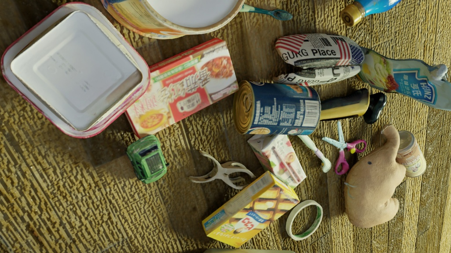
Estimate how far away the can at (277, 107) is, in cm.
58.7
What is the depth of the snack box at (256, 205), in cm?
65.3
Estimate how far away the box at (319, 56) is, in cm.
62.6
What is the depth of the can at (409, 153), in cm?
88.9
